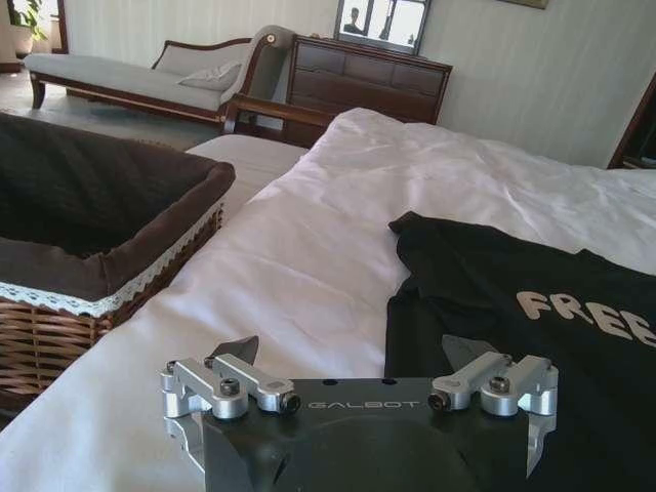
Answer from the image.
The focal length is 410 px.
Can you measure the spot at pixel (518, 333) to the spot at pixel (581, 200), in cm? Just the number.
73.5
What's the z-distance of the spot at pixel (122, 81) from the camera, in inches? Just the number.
107.3
